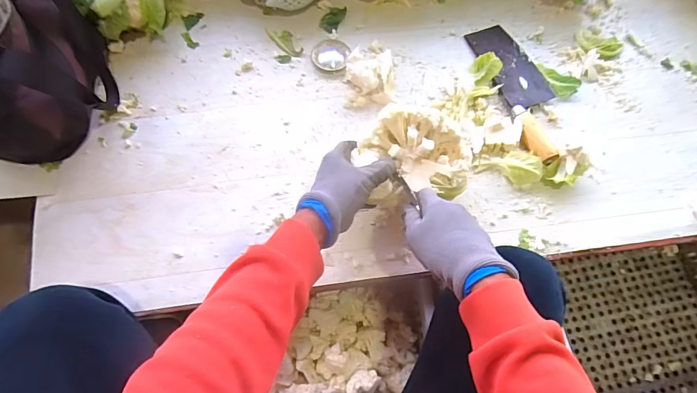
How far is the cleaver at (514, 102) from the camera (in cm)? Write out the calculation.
Edge pixels: (488, 27), (557, 158)
Actual size ~ 24.1 cm
Size in pixels = sqrt((557 - 488)**2 + (158 - 27)**2) = 148 px
Focal length ~ 390 px
Depth = focal length * actual size / size in pixels = 390 * 24.1 / 148 = 63.5 cm
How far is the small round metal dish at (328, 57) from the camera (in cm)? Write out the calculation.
Edge pixels: (311, 53), (350, 53)
Actual size ~ 6.5 cm
Size in pixels = 350 - 311 = 39 px
Depth = focal length * actual size / size in pixels = 390 * 6.5 / 39 = 65.0 cm
